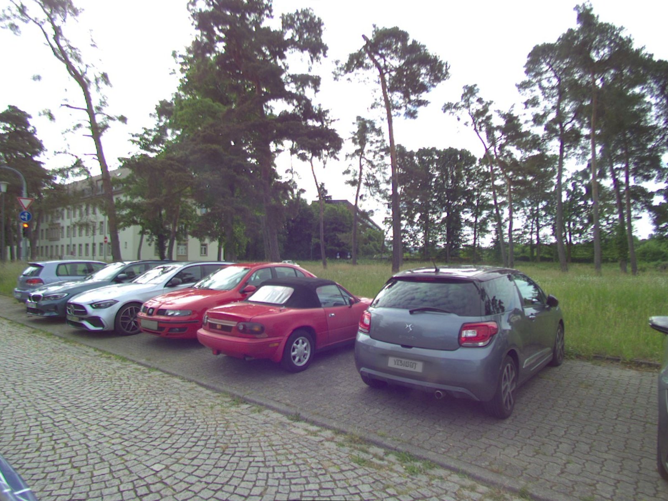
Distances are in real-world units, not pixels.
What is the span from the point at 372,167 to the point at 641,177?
30225 millimetres

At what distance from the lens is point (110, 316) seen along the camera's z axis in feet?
26.2

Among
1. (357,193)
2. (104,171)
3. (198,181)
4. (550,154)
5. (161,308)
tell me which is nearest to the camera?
(161,308)

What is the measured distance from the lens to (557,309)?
5.64m

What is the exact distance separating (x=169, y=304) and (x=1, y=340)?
3.54 m

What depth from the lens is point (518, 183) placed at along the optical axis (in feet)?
178

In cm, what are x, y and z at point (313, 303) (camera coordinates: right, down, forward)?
(-30, 74, 605)

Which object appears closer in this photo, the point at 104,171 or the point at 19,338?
the point at 19,338

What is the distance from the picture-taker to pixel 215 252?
73.7 metres

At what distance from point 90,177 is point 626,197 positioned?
53.5 metres

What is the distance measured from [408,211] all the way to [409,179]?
6.82 meters

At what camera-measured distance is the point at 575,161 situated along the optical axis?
39.3 m

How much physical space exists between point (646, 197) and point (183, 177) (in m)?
48.0

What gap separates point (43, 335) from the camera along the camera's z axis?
869 centimetres

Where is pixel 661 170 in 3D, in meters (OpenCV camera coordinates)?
(27.36, -6.55, 36.02)

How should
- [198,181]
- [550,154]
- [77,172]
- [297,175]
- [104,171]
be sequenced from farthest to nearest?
1. [550,154]
2. [104,171]
3. [77,172]
4. [297,175]
5. [198,181]

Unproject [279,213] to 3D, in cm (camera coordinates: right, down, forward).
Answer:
(-257, -172, 1951)

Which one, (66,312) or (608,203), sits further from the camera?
(608,203)

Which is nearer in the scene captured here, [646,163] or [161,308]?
[161,308]

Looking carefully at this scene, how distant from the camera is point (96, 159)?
1173 inches

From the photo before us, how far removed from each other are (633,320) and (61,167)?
3341 cm

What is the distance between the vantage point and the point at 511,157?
171ft

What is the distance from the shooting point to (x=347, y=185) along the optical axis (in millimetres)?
62397
